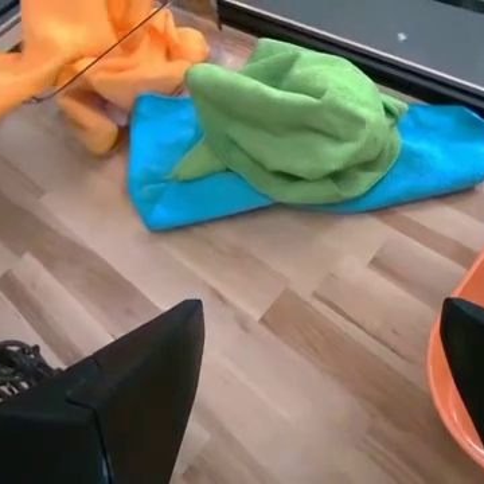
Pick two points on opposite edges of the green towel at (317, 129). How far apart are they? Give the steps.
True size ~ 19.2 cm
Opposite edges: (194, 102), (399, 147)
Size in pixels = sqrt((399 - 194)**2 + (147 - 102)**2) = 210 px
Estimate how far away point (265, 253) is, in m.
0.395
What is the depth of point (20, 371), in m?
0.275
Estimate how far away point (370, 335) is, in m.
0.342
